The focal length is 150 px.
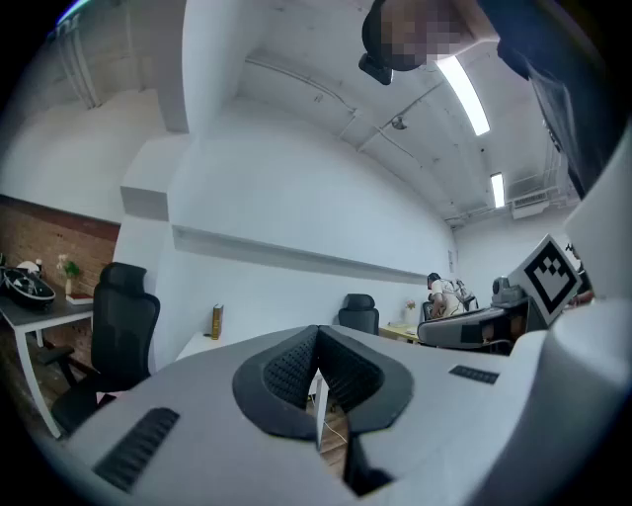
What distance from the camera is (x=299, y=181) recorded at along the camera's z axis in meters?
1.270

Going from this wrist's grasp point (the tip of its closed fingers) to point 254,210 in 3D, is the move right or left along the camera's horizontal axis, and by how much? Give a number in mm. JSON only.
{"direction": "left", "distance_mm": 474}

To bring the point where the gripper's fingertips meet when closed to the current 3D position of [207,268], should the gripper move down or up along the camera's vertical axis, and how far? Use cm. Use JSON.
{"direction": "down", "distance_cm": 7.6}

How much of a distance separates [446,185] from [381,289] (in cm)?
244.5

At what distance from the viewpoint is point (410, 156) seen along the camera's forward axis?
1.831 metres

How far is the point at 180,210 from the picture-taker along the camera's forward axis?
773mm

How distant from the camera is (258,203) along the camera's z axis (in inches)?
41.57

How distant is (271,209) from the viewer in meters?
1.100

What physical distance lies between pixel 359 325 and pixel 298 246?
102.0 cm

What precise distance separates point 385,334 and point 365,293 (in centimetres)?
62.9

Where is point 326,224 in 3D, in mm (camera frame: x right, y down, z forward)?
(83, -236, 1338)

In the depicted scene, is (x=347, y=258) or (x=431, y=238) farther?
(x=431, y=238)

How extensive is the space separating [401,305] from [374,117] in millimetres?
2545

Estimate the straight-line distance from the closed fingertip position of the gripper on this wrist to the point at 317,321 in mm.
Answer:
1350

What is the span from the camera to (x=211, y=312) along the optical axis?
0.918 m

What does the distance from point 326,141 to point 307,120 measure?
0.380m

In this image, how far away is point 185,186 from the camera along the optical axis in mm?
786

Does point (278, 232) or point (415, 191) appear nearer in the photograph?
point (278, 232)

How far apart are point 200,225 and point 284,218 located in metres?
0.609

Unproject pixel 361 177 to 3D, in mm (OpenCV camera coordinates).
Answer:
(567, -933, 1739)

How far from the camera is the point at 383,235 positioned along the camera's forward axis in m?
1.755

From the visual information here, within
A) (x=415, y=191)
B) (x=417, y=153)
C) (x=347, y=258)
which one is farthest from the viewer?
(x=415, y=191)

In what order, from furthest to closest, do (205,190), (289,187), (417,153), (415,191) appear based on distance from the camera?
1. (415,191)
2. (417,153)
3. (289,187)
4. (205,190)

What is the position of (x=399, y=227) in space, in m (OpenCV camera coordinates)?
(1.191, -0.333, 1.987)

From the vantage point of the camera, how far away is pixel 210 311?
91.6 cm

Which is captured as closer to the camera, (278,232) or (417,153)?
(278,232)

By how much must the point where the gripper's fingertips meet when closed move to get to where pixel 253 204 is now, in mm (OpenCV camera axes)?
(-485, -402, 926)
